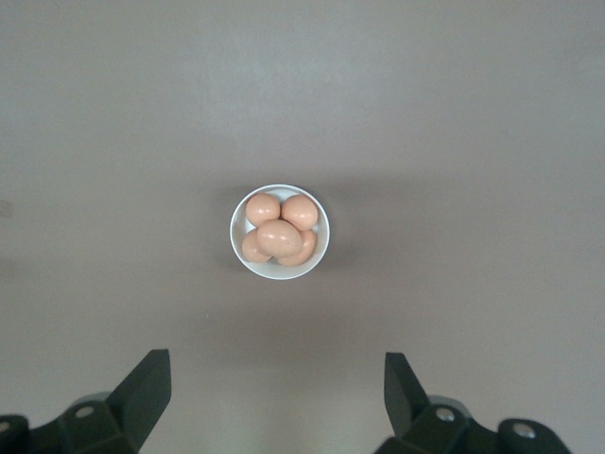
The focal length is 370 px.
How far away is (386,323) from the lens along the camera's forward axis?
524mm

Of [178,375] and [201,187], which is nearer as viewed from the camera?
[201,187]

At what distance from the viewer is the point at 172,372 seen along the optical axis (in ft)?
1.773

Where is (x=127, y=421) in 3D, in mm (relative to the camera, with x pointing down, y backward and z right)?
(61, -114, -56)

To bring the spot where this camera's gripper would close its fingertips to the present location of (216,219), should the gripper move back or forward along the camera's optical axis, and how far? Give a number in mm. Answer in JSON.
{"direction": "forward", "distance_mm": 316}

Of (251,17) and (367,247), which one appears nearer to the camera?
(251,17)

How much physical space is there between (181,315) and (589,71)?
60.8 cm

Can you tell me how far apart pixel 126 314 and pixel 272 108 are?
34.9 centimetres

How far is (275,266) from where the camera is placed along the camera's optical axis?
45.8 centimetres

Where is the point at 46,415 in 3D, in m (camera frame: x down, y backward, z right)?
(0.287, -0.556, -0.396)

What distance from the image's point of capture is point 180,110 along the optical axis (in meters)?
0.441

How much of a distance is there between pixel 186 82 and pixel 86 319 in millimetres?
356

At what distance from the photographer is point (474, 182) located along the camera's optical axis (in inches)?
18.55

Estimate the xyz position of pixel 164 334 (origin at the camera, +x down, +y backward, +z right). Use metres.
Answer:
(0.152, -0.523, -0.202)

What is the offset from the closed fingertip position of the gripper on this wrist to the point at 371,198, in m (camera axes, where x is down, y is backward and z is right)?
(-0.099, -0.311, 0.096)

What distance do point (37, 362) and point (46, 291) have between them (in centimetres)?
11.8

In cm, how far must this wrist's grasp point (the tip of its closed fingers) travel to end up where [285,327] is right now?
36.9

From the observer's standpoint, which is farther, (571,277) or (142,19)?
(571,277)

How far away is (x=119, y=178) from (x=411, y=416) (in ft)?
1.502

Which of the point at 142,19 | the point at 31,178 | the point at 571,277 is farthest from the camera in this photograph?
the point at 571,277

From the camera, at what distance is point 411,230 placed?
48.7 cm

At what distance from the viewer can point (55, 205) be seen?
47.1cm

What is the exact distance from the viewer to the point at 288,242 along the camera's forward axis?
409mm

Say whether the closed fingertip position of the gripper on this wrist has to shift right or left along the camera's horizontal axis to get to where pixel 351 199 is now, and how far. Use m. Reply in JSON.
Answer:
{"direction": "right", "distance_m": 0.071}

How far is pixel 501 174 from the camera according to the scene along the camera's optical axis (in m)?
0.469

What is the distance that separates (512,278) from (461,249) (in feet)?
0.294

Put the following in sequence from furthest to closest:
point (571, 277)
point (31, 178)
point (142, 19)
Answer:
point (571, 277), point (31, 178), point (142, 19)
